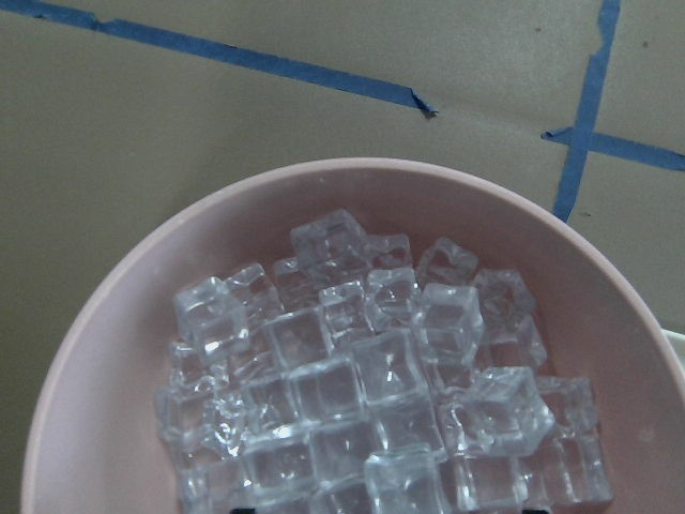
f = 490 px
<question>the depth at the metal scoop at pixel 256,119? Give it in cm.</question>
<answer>Not in the image.</answer>
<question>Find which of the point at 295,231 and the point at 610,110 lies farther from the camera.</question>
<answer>The point at 610,110.</answer>
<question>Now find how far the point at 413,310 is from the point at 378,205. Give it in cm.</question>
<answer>About 4.2 cm.</answer>
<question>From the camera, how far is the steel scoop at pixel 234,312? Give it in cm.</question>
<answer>Not in frame.</answer>
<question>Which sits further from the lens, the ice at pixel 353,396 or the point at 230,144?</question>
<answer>The point at 230,144.</answer>
